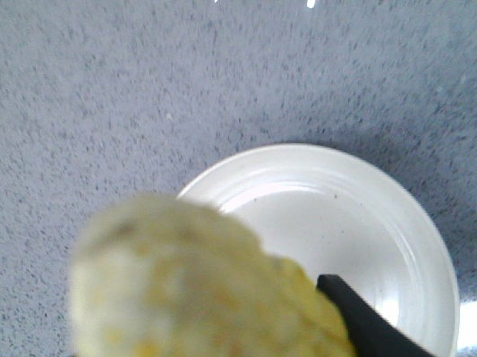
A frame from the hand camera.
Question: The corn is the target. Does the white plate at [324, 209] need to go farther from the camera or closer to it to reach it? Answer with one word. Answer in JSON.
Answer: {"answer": "closer"}

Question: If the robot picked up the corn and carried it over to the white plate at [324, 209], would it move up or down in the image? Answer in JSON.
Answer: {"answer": "up"}

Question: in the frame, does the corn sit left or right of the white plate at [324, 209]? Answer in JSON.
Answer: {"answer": "left"}

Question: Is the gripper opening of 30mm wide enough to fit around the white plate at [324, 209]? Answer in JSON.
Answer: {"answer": false}

